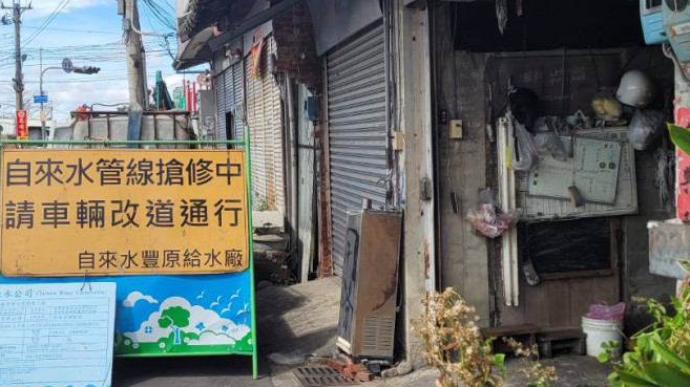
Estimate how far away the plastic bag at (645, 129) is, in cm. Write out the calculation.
Opposite edges: (645, 109), (645, 150)
Real span ~ 31.6 cm
Span in pixels = 150 - 109 = 41 px
Focal length ~ 890 px
Distance from the camera = focal length * real span / span in pixels = 890 * 31.6 / 41 = 686.0 cm
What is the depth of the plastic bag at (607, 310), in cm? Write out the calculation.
Opposite edges: (583, 315), (623, 318)
Real span ~ 31.0 cm
Span in pixels = sqrt((623 - 583)**2 + (318 - 315)**2) = 40 px
Distance from the camera = focal length * real span / span in pixels = 890 * 31.0 / 40 = 689.8 cm
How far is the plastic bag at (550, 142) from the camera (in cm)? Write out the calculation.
Opposite edges: (552, 116), (552, 160)
Real span ~ 33.7 cm
Span in pixels = 160 - 116 = 44 px
Distance from the camera = focal length * real span / span in pixels = 890 * 33.7 / 44 = 681.7 cm
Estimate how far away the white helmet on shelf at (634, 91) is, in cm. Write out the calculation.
Opposite edges: (616, 89), (655, 89)
Real span ~ 28.5 cm
Span in pixels = 655 - 616 = 39 px
Distance from the camera = focal length * real span / span in pixels = 890 * 28.5 / 39 = 650.4 cm
